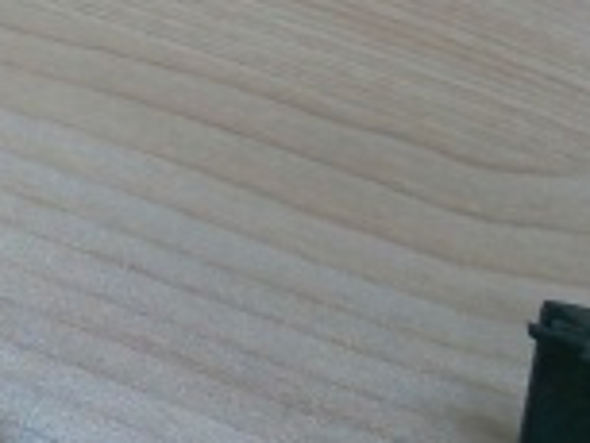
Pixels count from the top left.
From the viewpoint of this photo, point x=514, y=163 is 14 centimetres away.
The range from the camera to point x=483, y=267 is 13 centimetres.
Comparing point x=383, y=348 with point x=348, y=117, the nearer to the camera is point x=383, y=348.
From the viewpoint of this photo, point x=541, y=271 is 13 centimetres away.
The distance between the lens and point x=140, y=59 is 14 centimetres.
Point x=526, y=240 is at a depth of 13 centimetres.
Measured in 3D, the distance from point x=140, y=59 to point x=526, y=240 is 7 centimetres.
